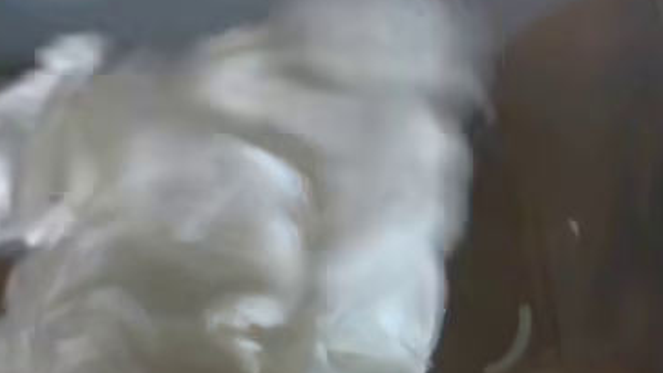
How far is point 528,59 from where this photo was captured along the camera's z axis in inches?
12.12

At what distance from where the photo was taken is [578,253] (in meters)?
0.32

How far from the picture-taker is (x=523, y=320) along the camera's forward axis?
297 mm

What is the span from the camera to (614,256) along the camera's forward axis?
321mm

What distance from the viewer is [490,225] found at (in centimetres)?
30.1

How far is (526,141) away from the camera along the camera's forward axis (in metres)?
0.32

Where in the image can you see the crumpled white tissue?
(234, 266)

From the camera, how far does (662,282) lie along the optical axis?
12.86 inches

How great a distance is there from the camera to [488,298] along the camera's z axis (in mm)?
291
